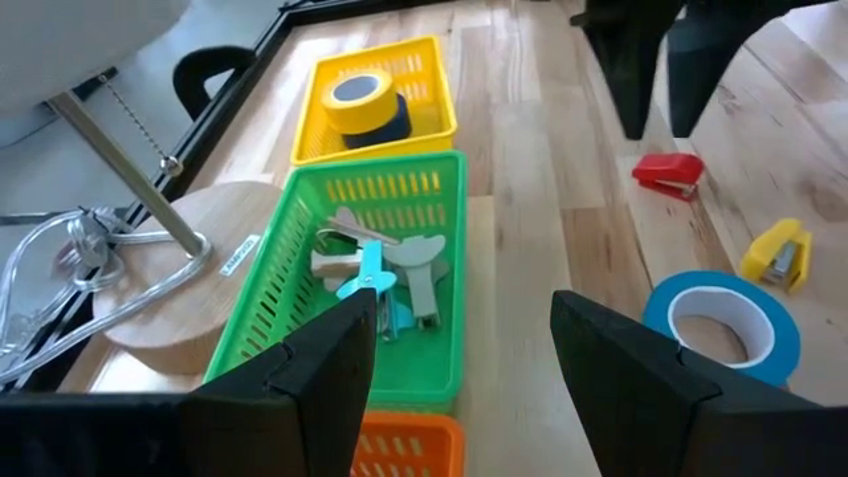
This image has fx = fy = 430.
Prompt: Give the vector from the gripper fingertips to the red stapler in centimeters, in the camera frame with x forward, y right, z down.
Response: 16.5, 14.4, -6.4

